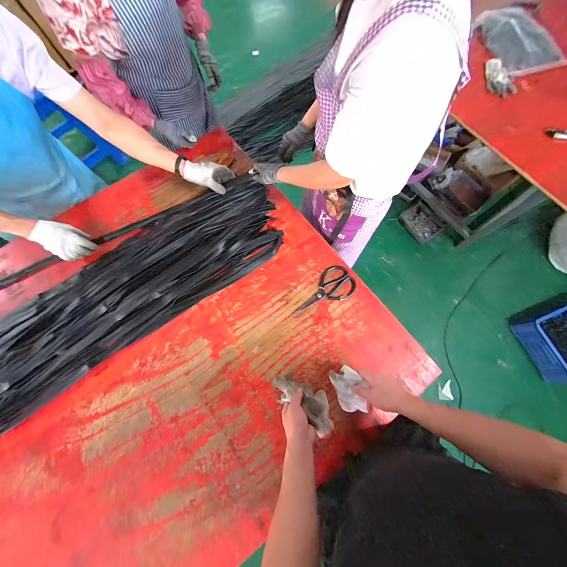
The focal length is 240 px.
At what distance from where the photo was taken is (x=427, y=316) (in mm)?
1524

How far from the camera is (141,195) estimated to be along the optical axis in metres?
0.923

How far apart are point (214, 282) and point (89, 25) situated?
76.9 centimetres

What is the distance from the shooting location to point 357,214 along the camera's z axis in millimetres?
723

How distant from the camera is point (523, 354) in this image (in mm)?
1318

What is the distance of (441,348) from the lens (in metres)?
1.443

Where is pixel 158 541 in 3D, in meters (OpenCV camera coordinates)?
(-0.309, 0.641, 0.601)

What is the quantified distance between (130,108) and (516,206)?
2194 millimetres

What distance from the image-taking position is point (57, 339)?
722 mm

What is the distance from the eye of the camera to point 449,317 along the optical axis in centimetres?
151.1

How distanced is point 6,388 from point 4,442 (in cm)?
14.8

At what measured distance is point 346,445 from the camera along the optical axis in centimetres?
64.9

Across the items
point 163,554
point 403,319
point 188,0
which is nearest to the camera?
point 163,554

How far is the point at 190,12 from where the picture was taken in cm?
84.0

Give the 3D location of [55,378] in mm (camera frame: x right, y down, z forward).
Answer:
(-677, 282, 720)

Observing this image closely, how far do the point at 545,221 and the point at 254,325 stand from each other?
1.916 m

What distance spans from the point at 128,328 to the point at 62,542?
0.535 meters

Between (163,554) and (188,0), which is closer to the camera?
(163,554)

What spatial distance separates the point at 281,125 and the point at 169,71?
130.6 centimetres

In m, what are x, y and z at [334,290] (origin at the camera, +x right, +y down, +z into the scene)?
(0.165, 0.022, 0.791)

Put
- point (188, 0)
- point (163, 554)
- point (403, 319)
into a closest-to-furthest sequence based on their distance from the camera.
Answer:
1. point (163, 554)
2. point (188, 0)
3. point (403, 319)

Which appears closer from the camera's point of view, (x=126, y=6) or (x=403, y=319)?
(x=126, y=6)

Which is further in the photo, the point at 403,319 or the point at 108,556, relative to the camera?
the point at 403,319
